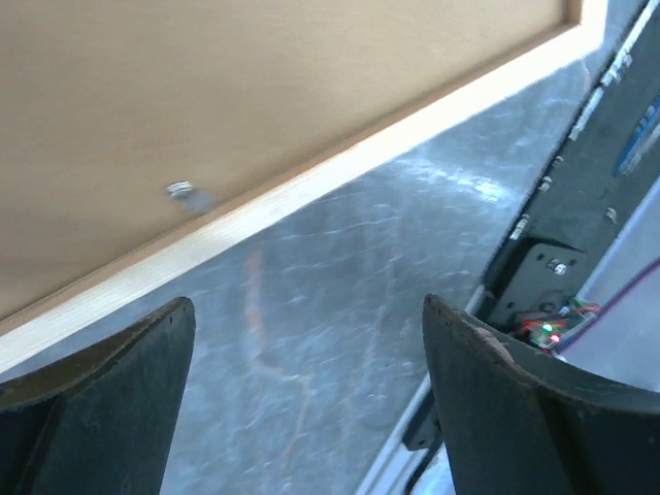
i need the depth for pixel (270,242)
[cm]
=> 21.2 cm from the camera.
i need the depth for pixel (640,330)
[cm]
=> 47.1 cm from the camera.
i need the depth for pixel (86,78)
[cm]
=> 13.6 cm from the camera.
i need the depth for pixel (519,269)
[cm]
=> 30.5 cm from the camera.
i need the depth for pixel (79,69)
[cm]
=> 13.4 cm from the camera.
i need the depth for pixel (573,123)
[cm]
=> 26.5 cm from the camera.
